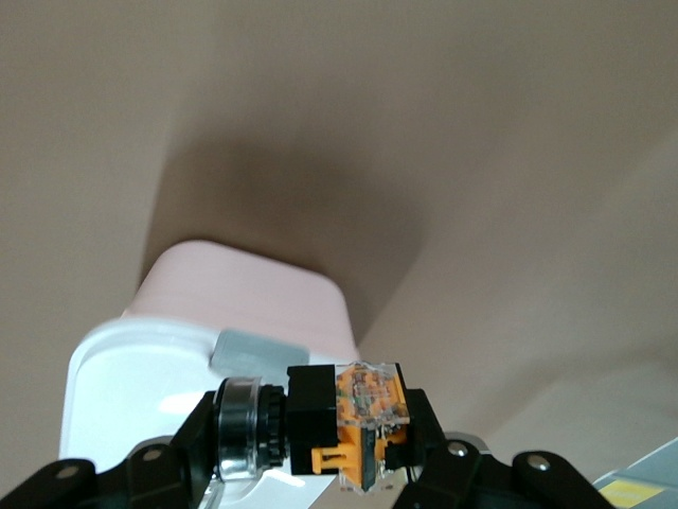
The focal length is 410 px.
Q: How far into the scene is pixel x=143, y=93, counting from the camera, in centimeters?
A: Pixel x=143, y=93 sits about 31.4 cm away.
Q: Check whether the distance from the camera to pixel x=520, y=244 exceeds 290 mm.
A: yes
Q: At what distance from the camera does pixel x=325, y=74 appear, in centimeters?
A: Looks like 31.5 cm.
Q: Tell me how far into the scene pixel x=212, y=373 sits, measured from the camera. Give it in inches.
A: The depth is 11.0 in.
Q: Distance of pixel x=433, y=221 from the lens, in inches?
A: Estimated at 15.8 in.
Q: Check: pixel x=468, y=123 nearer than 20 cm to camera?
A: no
